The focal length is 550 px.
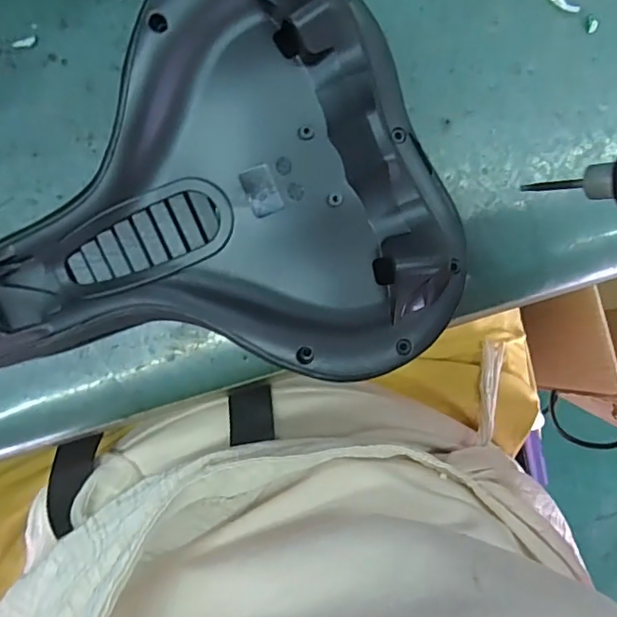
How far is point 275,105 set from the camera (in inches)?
9.61

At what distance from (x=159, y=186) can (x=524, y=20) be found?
21.9 centimetres

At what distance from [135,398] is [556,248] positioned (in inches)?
9.84

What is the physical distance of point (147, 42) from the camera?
232 millimetres

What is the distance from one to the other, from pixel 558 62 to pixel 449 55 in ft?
0.208

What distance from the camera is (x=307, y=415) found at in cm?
31.9

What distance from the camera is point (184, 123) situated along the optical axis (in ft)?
0.789

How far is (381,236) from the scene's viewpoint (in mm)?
248

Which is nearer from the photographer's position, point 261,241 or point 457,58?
point 261,241

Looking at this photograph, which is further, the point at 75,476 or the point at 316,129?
the point at 75,476

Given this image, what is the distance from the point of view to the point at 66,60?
0.981 feet

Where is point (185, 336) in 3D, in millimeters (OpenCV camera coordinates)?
(-63, 15, 306)

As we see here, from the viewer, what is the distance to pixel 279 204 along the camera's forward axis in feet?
0.814

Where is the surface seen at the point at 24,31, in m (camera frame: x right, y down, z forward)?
(-0.140, -0.141, 0.296)

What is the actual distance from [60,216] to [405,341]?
0.535 ft

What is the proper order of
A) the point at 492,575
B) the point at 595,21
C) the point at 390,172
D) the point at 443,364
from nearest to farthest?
the point at 492,575 < the point at 390,172 < the point at 595,21 < the point at 443,364

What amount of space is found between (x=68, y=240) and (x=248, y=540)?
152 millimetres

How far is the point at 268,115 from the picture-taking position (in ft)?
0.802

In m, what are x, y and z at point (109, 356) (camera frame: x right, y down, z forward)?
(-0.102, 0.025, 0.308)

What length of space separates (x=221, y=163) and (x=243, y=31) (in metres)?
0.057

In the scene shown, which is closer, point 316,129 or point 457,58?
point 316,129

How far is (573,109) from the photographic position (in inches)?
11.66

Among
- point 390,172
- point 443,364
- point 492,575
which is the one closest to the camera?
point 492,575
